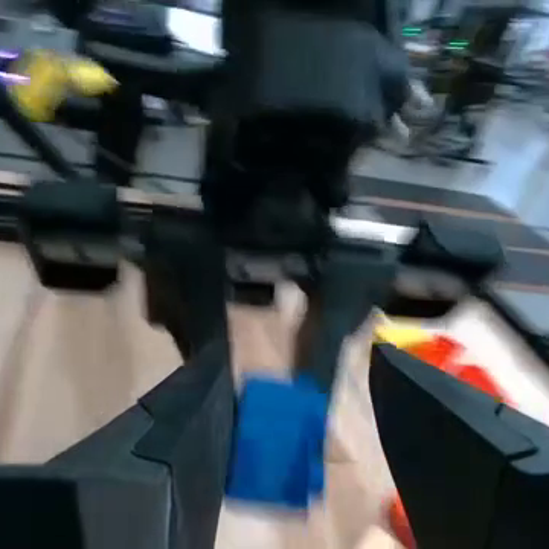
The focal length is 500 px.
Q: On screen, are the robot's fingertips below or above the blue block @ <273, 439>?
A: The robot's fingertips appear above the blue block @ <273, 439> in the photo.
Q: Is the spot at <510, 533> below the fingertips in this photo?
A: Yes.
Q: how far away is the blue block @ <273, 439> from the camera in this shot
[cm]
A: Approximately 12.3 cm.
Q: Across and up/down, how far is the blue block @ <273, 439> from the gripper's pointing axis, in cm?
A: Go 0.7 cm left and 2.6 cm down.
